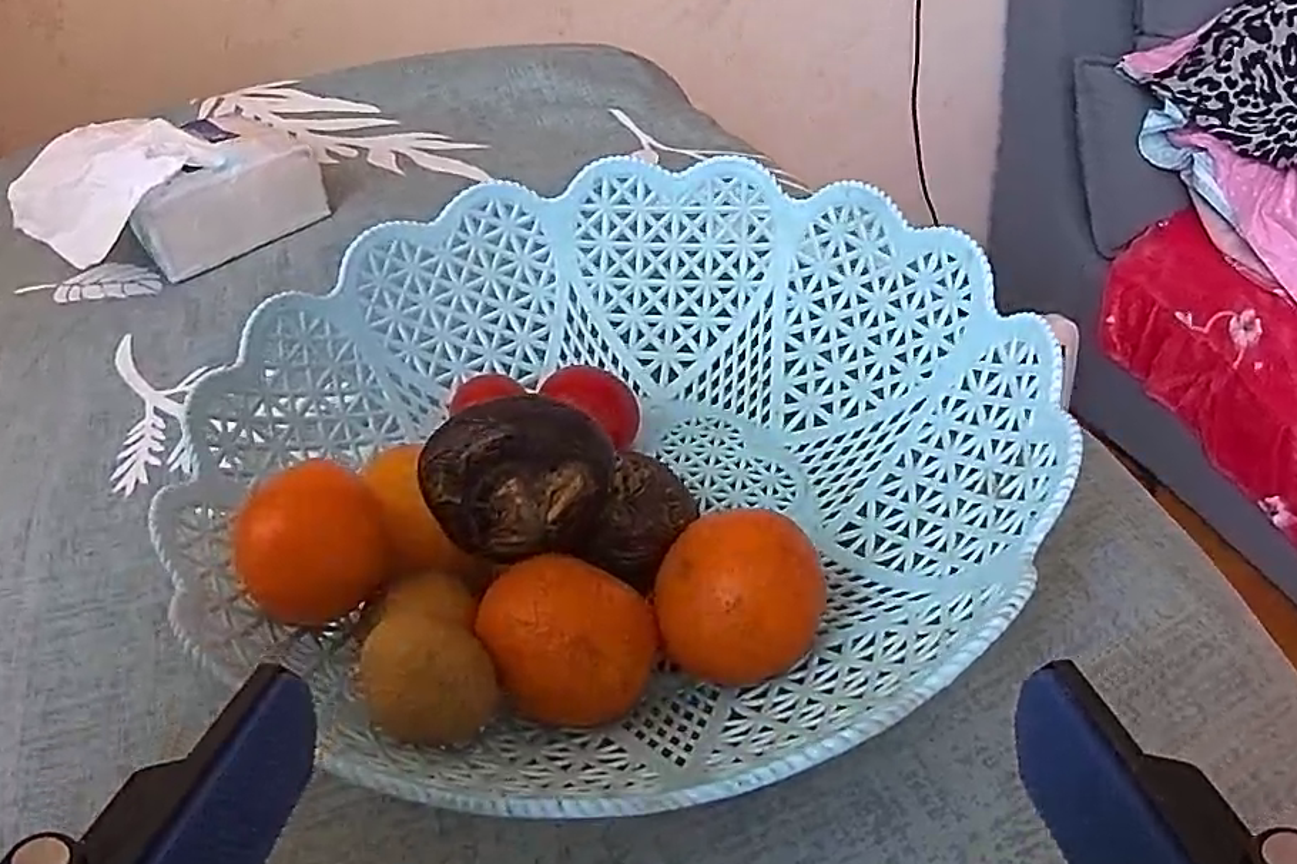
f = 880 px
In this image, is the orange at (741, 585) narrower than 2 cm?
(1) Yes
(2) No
2
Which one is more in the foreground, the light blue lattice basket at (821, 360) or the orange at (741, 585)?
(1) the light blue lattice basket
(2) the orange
2
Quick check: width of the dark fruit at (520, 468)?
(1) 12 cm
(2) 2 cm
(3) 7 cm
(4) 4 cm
4
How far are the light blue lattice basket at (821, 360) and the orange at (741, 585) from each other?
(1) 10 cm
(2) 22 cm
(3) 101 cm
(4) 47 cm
1
